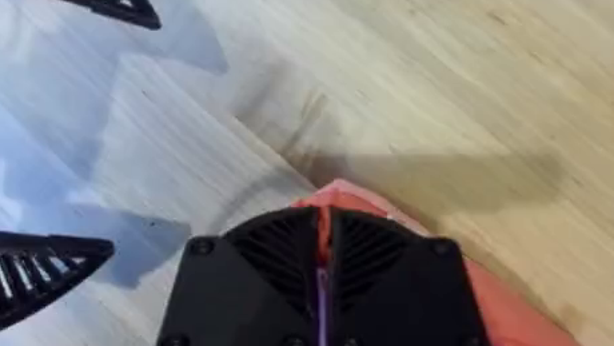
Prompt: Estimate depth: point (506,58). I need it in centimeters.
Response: About 28.7 cm

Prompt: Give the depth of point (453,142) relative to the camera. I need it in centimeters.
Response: About 28.7 cm

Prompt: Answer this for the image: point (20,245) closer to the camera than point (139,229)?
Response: Yes

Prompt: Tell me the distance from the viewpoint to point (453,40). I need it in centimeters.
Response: About 28.9 cm

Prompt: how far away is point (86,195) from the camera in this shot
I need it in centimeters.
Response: About 30.2 cm

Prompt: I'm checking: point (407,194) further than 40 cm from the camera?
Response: No

